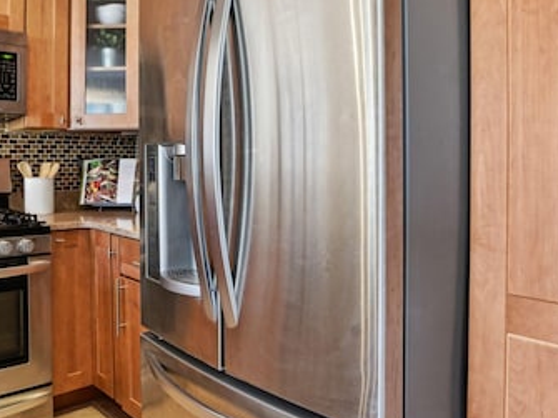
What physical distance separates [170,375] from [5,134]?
1.91m

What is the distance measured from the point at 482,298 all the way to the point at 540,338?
13 cm

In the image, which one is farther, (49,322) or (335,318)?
(49,322)

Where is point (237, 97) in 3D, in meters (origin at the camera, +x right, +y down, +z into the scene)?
(-0.09, -0.25, 1.22)

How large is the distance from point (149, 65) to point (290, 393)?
940 millimetres

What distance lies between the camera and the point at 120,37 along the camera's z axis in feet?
8.98

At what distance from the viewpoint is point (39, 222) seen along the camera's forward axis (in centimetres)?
234

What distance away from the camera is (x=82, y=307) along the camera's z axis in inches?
99.4

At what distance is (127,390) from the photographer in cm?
238

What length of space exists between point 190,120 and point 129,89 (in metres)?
1.58

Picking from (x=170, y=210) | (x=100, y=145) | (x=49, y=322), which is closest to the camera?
(x=170, y=210)

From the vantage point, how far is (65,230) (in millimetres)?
2456

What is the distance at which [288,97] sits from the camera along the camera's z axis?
1.13 metres

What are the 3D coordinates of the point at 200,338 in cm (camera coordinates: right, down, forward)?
(-20, 33, 140)

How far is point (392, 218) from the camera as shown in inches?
41.7

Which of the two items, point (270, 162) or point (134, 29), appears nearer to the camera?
point (270, 162)

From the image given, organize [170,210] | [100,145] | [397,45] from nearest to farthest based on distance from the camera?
[397,45]
[170,210]
[100,145]

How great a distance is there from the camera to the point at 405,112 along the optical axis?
1.08 meters

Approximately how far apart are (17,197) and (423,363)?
2420mm

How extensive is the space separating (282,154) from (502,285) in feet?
1.75

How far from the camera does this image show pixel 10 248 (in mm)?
2227

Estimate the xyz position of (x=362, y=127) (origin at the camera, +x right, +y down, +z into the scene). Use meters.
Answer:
(0.15, -0.15, 1.04)
